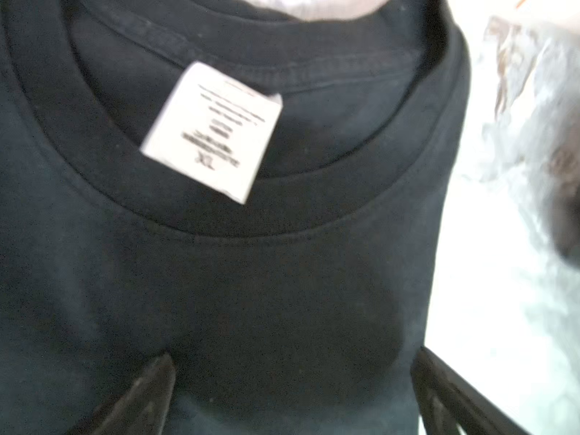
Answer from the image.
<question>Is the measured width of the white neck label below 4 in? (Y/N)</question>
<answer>Y</answer>
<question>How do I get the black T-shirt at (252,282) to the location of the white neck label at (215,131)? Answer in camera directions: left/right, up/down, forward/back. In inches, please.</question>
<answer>left: 0.4, up: 1.9 and back: 0.3</answer>
